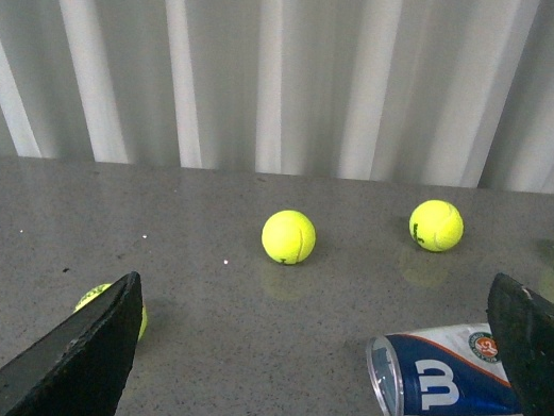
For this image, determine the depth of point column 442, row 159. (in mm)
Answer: 733
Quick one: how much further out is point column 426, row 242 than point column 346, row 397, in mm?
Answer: 180
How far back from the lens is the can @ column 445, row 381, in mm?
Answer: 341
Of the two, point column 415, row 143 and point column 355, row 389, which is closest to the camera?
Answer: point column 355, row 389
